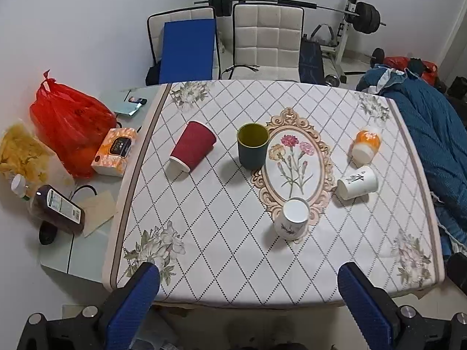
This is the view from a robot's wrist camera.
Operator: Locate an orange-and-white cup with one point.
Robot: <366, 145>
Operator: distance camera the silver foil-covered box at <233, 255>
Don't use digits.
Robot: not found
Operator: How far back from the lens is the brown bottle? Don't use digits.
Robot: thirty-nine centimetres
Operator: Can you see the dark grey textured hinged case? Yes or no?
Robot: no
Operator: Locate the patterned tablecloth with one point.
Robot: <216, 243>
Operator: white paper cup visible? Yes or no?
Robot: yes
